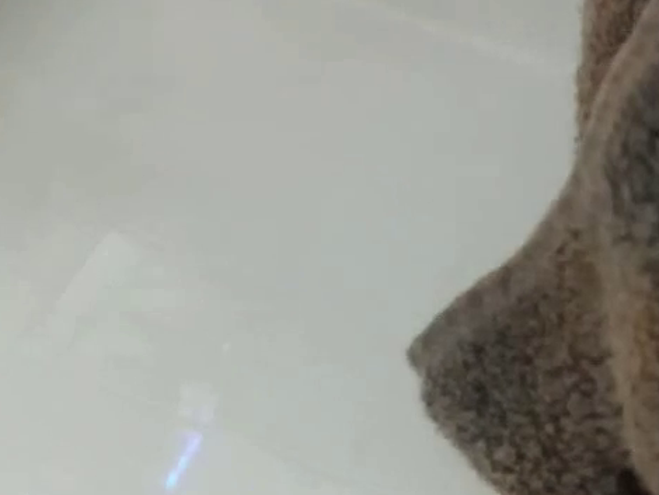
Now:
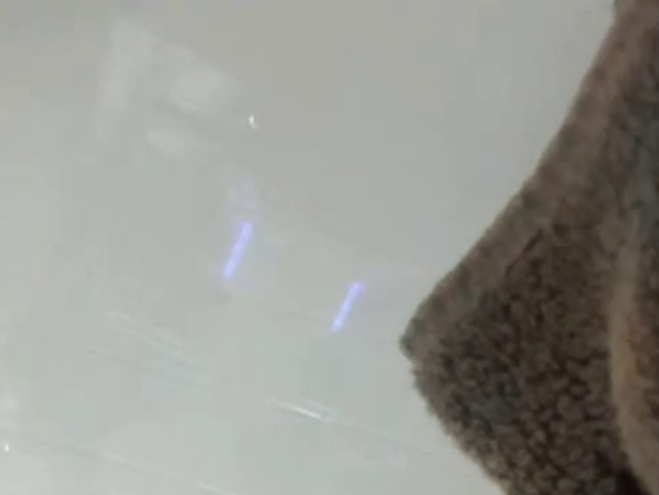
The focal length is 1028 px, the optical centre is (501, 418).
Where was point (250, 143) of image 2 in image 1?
[205, 360]
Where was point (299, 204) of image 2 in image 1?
[248, 425]
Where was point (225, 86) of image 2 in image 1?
[187, 302]
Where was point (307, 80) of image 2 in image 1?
[270, 308]
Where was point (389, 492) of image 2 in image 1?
out of view
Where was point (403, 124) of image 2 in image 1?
[359, 361]
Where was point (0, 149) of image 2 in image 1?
out of view
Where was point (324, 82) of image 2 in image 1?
[286, 311]
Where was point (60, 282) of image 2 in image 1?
out of view
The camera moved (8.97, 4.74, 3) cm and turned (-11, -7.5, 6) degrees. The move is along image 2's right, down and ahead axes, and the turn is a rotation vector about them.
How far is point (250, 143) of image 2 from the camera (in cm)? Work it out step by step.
In image 1: (205, 360)
Lens distortion: small
Without the rotation = (205, 360) rotated by (11, 7.5, -6) degrees = (326, 187)
Disparity in x = 326 - 250 = 76 px
Pixels from centre = 326 - 501 = -175 px
Depth = (focal length · move right - pixels from centre · move ahead) / disparity = (1028 · 8.97 - (-175) · 3) / 76 = (9221.16 - (-525)) / 76 = 9746.16 / 76 = 128.2 cm
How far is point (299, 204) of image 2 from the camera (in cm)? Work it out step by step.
In image 1: (248, 425)
Lens distortion: small
Without the rotation = (248, 425) rotated by (11, 7.5, -6) degrees = (376, 247)
Disparity in x = 376 - 299 = 77 px
Pixels from centre = 376 - 501 = -125 px
Depth = (focal length · move right - pixels from centre · move ahead) / disparity = (1028 · 8.97 - (-125) · 3) / 77 = (9221.16 - (-375)) / 77 = 9596.16 / 77 = 124.6 cm
